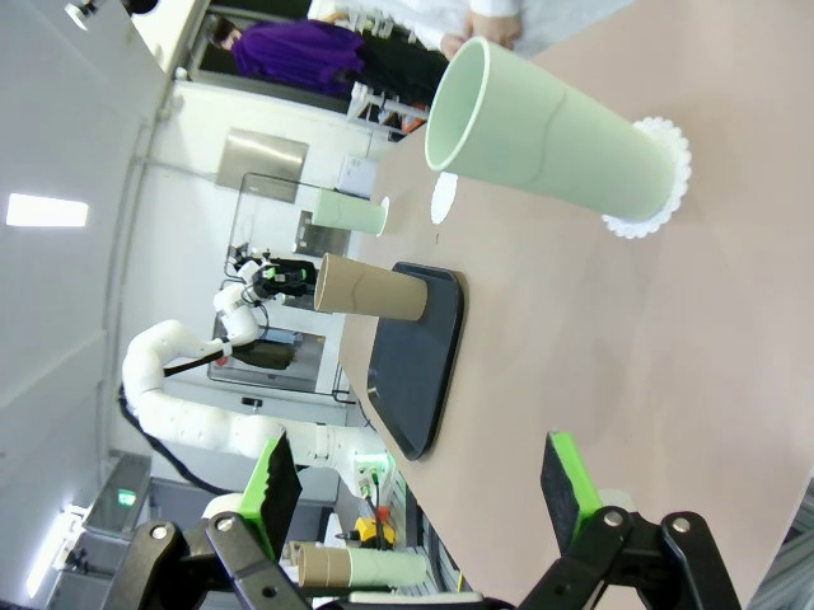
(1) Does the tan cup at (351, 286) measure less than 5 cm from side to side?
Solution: No
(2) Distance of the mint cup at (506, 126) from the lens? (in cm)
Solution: 22.9
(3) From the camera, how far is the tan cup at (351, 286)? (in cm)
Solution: 63.9
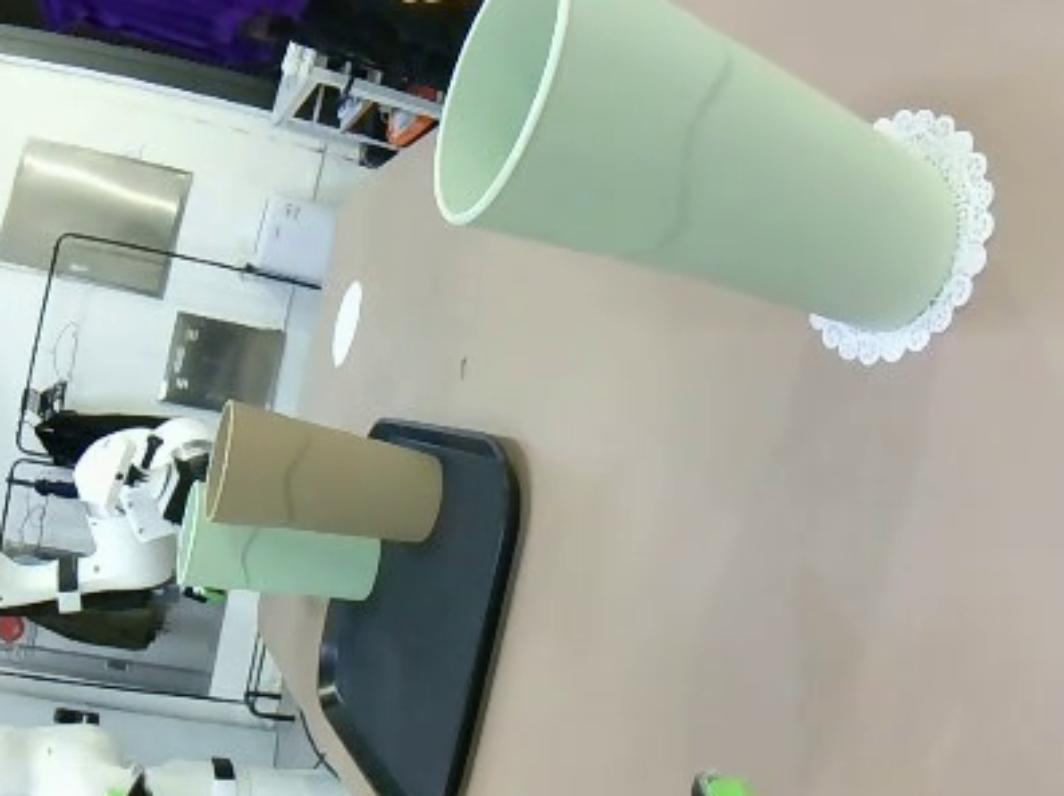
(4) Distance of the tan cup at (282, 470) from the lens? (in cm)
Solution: 63.9
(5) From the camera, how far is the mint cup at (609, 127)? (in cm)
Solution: 22.6
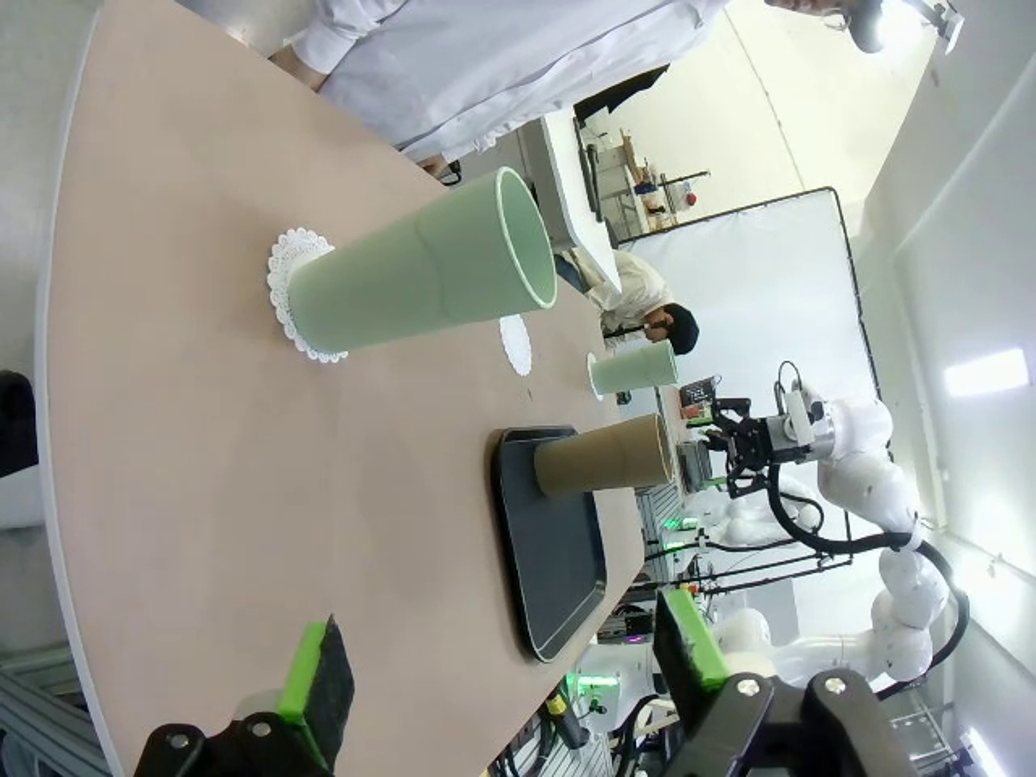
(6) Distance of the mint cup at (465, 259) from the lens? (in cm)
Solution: 30.7
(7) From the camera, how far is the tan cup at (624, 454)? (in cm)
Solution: 65.9
